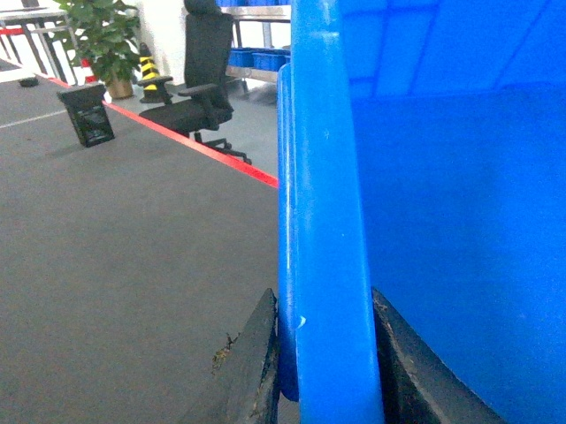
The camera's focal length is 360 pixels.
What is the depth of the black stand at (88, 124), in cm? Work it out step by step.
Real span ~ 14.4 cm
Opposite edges: (79, 87), (94, 145)
Span in pixels = sqrt((94 - 79)**2 + (145 - 87)**2) = 60 px
Depth = focal length * real span / span in pixels = 360 * 14.4 / 60 = 86.4 cm
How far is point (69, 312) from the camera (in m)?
0.454
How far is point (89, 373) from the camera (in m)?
0.377
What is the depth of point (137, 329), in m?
0.423
